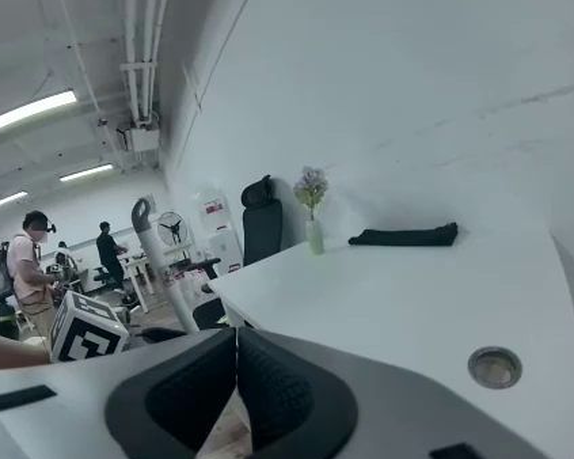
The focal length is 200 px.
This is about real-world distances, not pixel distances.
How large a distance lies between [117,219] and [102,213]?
0.424 meters

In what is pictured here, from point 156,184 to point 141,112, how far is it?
108.75 inches

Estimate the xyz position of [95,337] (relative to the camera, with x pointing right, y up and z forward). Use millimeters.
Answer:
(-181, -109, 131)

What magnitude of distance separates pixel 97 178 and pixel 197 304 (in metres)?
4.646

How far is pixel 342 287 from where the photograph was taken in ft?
1.617

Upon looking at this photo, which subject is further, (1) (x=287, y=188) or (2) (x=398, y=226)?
(1) (x=287, y=188)

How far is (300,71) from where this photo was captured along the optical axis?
0.809 meters

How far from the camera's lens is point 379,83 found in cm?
60.1

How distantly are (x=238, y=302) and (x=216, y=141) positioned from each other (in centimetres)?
164.1

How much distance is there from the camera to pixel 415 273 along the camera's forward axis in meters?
0.450

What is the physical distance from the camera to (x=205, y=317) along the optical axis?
1.277 metres

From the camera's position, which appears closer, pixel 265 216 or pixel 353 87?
pixel 353 87

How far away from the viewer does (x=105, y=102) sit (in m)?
2.222

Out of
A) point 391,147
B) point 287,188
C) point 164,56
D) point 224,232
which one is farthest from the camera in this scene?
point 164,56

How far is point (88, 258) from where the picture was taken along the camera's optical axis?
12.138ft

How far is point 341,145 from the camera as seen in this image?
814 millimetres

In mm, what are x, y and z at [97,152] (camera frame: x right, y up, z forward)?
(-4191, 1808, 3229)
